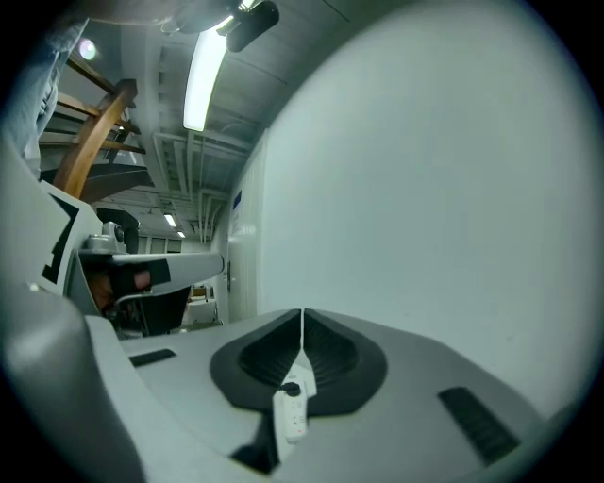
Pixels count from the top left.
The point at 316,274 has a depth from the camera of 40.9 cm.
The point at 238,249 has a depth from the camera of 110.7 cm.
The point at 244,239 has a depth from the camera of 98.3 cm.
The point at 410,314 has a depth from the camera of 20.9 cm.
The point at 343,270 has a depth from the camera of 33.9 cm.
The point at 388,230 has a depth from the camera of 26.1 cm.
